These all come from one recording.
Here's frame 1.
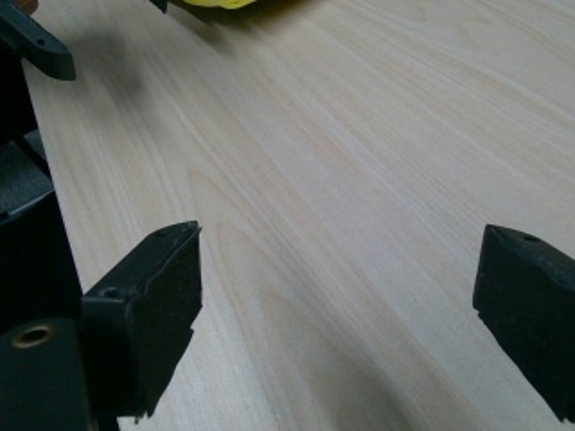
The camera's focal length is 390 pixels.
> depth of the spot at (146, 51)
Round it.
The camera is separated from the spot at (146, 51) by 28 cm.
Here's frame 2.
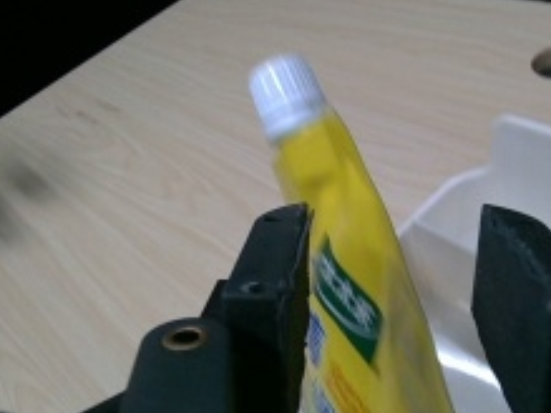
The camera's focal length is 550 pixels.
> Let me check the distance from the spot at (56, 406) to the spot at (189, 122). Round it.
The real-world distance between the spot at (56, 406) and the spot at (189, 122) is approximately 29 cm.
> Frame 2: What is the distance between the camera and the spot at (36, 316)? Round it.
The range from the camera to the spot at (36, 316) is 43 cm.
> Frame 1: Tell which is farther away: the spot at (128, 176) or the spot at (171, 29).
In terms of distance to the camera, between the spot at (128, 176) and the spot at (171, 29) the larger belongs to the spot at (171, 29).
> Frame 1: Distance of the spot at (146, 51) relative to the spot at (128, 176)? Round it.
The actual distance between the spot at (128, 176) and the spot at (146, 51) is close to 12 cm.
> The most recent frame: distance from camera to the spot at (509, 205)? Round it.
The distance between the lens and the spot at (509, 205) is 30 cm.
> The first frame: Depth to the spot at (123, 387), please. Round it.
The range from the camera to the spot at (123, 387) is 7 cm.
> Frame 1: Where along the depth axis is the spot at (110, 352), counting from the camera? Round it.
The spot at (110, 352) lies at roughly 7 cm from the camera.
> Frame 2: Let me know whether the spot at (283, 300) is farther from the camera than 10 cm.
No
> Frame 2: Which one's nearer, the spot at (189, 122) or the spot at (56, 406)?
Comparing how far the spot at (189, 122) and the spot at (56, 406) are from the camera, the nearer is the spot at (56, 406).
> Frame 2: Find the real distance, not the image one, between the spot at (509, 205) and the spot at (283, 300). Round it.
The vector from the spot at (509, 205) to the spot at (283, 300) has a length of 26 cm.
